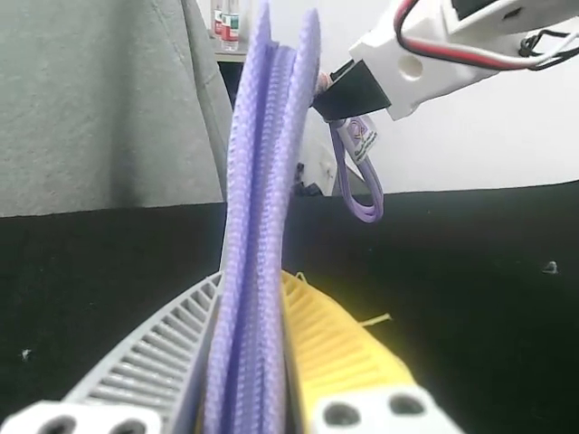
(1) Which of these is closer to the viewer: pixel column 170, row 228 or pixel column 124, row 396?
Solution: pixel column 124, row 396
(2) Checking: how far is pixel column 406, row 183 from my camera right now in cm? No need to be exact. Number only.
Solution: 107
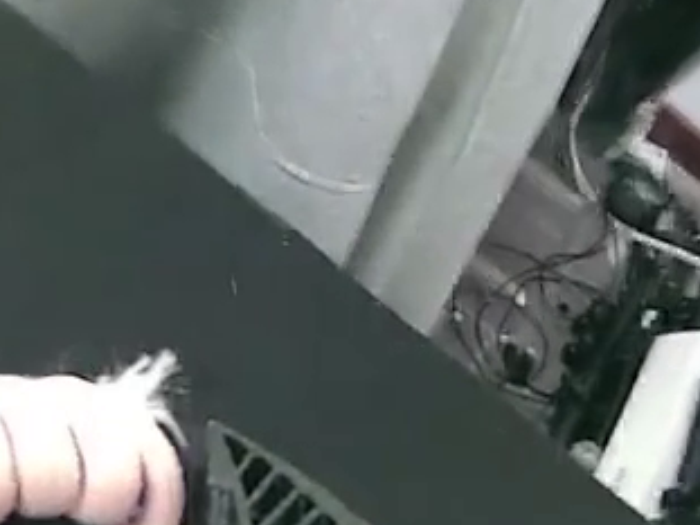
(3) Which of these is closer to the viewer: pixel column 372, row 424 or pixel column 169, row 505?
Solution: pixel column 169, row 505
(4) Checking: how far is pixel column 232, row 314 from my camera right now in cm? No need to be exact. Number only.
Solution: 36
